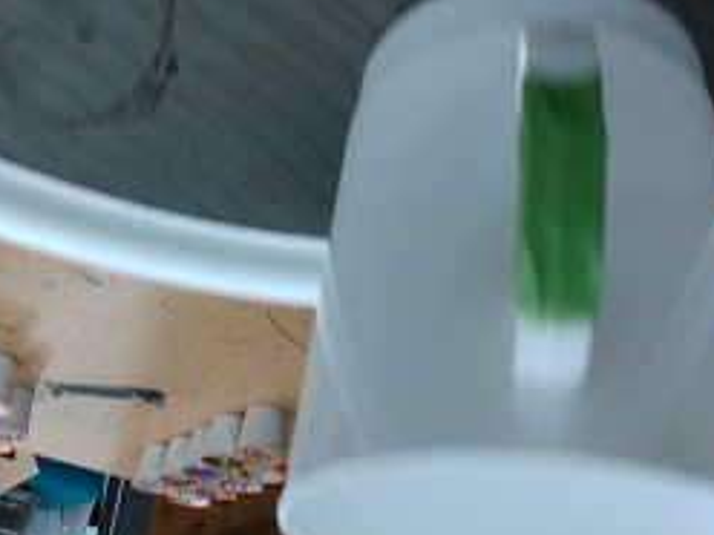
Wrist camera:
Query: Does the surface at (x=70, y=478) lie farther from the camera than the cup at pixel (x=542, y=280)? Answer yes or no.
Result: yes
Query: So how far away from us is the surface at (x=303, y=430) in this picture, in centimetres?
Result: 12 cm
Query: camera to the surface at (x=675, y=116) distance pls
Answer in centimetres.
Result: 13 cm
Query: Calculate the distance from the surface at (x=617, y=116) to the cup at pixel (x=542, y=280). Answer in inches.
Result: 2 in
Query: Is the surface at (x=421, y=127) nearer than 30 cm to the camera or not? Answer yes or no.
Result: yes
